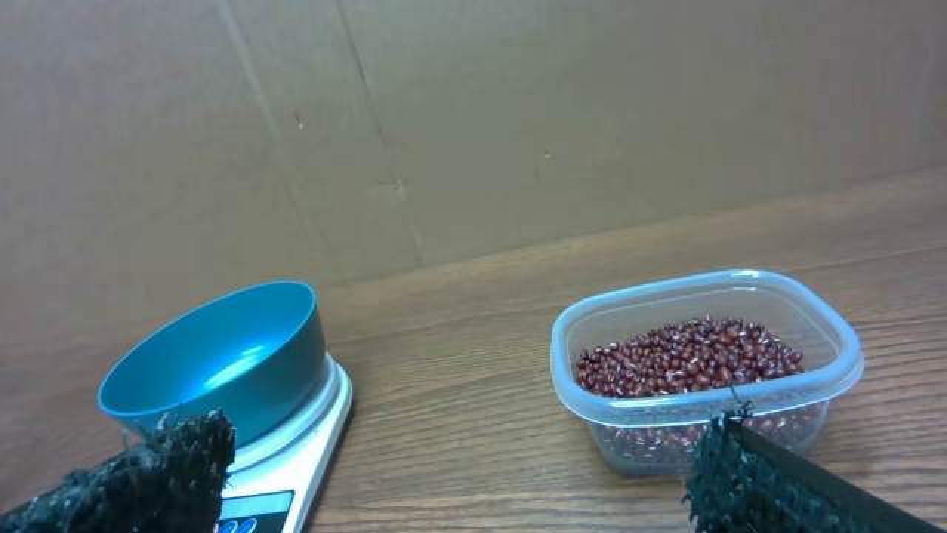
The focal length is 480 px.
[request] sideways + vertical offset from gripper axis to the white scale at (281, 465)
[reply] It's 14cm to the left and 21cm down in the gripper's frame.
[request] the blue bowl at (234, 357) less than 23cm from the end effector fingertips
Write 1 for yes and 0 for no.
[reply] 0
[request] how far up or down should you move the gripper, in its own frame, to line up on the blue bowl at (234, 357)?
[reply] The up/down offset of the blue bowl at (234, 357) from the tool axis, in the gripper frame, is 19cm down.
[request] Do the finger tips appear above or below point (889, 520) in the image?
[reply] The finger tips appear above point (889, 520) in the image.
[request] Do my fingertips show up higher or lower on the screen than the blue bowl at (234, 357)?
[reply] The fingertips are lower in the frame.
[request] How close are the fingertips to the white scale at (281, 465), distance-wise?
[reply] Estimated at 31cm.
